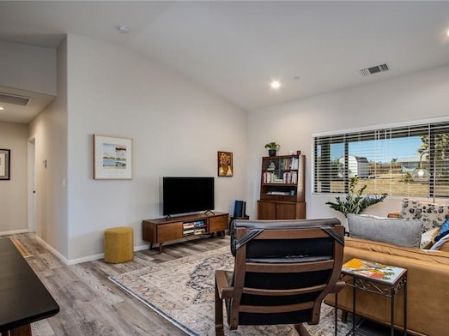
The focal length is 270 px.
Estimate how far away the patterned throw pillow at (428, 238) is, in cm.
273.7
